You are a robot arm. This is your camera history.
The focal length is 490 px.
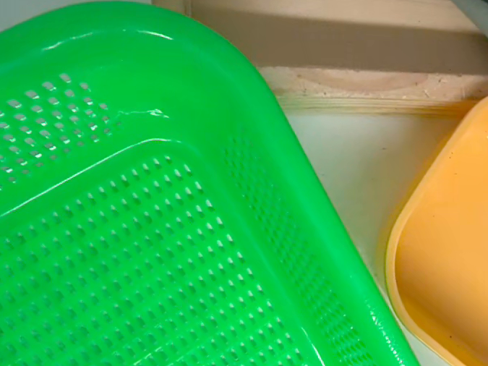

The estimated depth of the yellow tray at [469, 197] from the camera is 33cm.
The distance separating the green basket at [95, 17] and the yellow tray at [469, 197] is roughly 24cm.
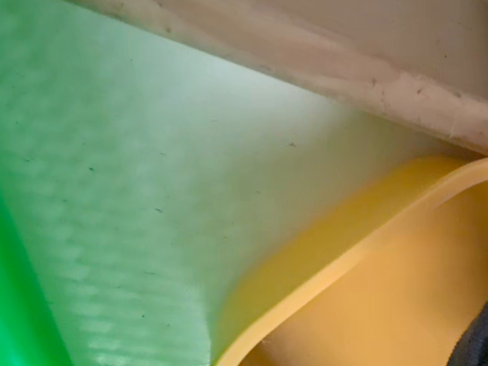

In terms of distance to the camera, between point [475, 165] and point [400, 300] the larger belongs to point [400, 300].
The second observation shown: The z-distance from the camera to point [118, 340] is 21cm.
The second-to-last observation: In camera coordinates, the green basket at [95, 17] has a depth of 23cm.
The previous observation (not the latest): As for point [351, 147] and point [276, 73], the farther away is point [351, 147].
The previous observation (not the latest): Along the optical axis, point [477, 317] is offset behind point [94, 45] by 8cm.
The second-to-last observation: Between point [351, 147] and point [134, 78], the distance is 14cm.
